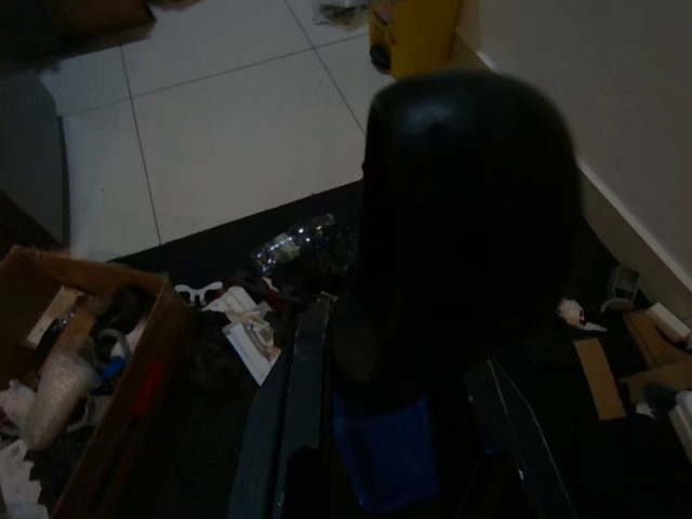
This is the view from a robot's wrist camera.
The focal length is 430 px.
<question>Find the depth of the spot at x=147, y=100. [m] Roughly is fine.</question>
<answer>approximately 1.02 meters</answer>
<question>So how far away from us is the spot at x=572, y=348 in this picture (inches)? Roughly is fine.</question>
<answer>approximately 27 inches</answer>
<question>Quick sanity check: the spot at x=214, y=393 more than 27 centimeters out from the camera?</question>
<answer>yes</answer>
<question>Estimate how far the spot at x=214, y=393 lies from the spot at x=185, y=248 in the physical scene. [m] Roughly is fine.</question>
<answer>approximately 0.29 meters</answer>
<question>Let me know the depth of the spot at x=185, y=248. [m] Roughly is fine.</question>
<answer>approximately 0.81 meters</answer>
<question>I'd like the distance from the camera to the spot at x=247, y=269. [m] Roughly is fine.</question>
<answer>approximately 0.77 meters</answer>
